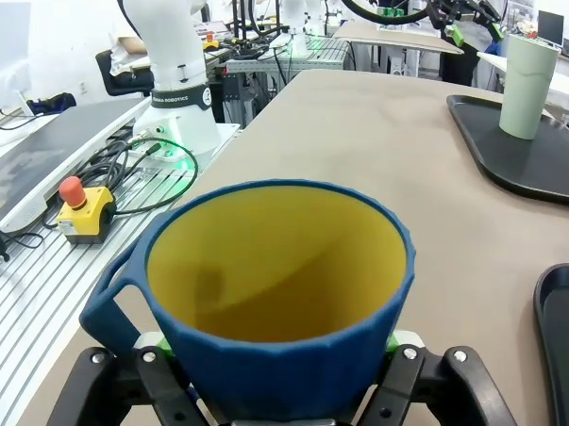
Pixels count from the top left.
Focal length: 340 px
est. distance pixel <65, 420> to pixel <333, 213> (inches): 4
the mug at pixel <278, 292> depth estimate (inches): 5
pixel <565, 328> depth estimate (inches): 7
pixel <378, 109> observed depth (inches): 21
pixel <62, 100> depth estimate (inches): 80
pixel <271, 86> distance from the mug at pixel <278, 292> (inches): 84
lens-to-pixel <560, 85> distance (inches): 37
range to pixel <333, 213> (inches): 4
